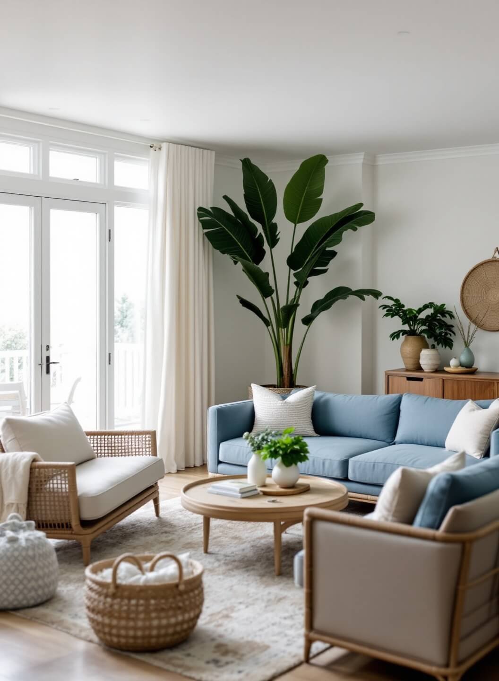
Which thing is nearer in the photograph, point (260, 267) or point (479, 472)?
point (479, 472)

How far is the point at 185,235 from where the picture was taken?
6770mm

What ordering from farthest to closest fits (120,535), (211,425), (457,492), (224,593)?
(211,425) > (120,535) > (224,593) > (457,492)

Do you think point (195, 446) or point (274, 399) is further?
point (195, 446)

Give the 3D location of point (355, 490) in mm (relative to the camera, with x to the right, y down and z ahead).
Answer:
(677, 962, 4949)

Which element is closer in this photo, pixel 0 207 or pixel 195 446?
pixel 0 207

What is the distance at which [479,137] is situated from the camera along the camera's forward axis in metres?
6.50

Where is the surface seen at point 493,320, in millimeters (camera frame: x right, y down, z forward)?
(2123, -175, 6727)

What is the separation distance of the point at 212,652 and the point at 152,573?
1.29 ft

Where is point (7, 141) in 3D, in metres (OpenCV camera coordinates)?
(-1.80, -1.48, 5.72)

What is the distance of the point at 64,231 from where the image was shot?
6.12m

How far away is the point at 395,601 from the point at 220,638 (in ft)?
2.89

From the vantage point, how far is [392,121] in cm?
592

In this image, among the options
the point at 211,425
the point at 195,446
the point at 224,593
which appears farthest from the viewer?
the point at 195,446

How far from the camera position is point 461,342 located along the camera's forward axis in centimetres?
696

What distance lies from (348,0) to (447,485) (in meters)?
2.20

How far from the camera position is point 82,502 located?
164 inches

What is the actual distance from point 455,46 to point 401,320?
3.16m

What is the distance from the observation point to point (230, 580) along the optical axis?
3.94 meters

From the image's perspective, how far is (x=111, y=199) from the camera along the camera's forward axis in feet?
21.2

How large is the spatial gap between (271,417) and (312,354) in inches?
83.9

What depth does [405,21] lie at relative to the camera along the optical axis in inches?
149

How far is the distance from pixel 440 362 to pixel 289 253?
1.84 m
